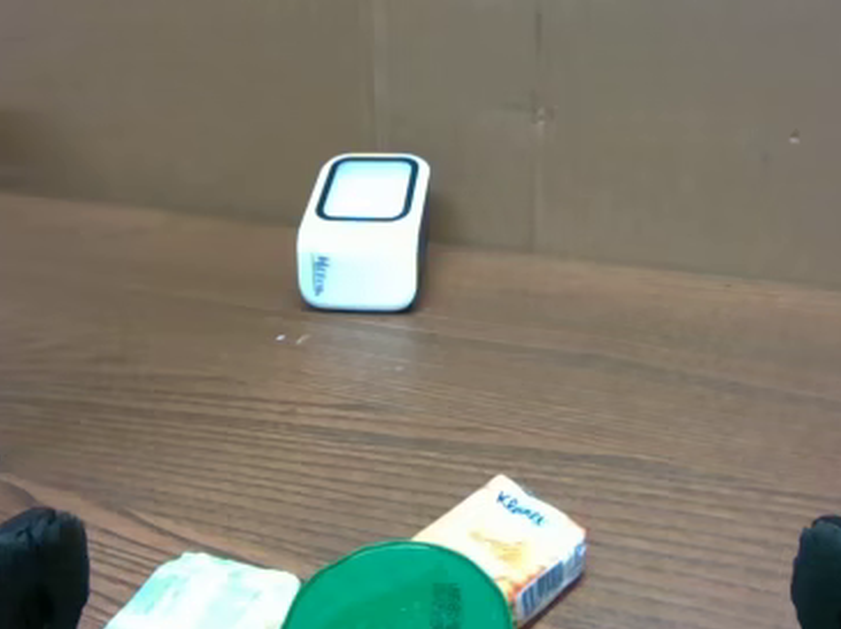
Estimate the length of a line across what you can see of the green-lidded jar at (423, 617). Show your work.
Real size ≈ 6.2 cm
Endpoints: (288, 617), (508, 617)
Apparent size = 508 − 288 = 220 px
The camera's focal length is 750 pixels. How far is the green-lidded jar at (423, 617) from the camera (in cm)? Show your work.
Depth = focal length × real size / apparent size = 750 × 6.2 / 220 = 21.1 cm
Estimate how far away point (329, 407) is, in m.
0.447
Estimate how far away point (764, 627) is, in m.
0.300
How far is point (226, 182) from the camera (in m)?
0.754
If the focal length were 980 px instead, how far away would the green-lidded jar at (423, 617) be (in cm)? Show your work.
Depth = focal length × real size / apparent size = 980 × 6.2 / 220 = 27.6 cm
